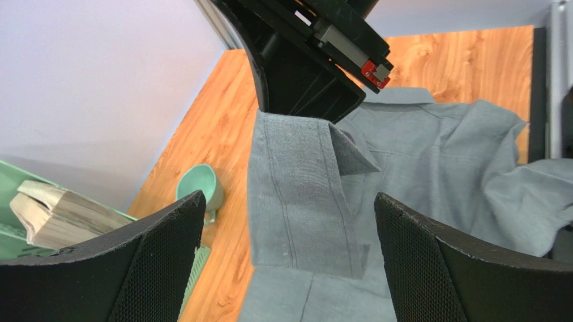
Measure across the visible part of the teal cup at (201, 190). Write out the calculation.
True size ≈ 9.6 cm
Endpoints: (183, 174), (220, 207)
Size in the image = √((220 - 183)² + (207 - 174)²) = 50 px
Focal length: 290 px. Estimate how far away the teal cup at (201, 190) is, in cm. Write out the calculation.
Depth = focal length · true size / size in the image = 290 · 9.6 / 50 = 55.7 cm
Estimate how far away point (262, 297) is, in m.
0.425
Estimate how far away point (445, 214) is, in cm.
37.3
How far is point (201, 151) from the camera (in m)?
0.653
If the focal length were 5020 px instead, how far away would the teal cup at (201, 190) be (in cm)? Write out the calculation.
Depth = focal length · true size / size in the image = 5020 · 9.6 / 50 = 963.8 cm
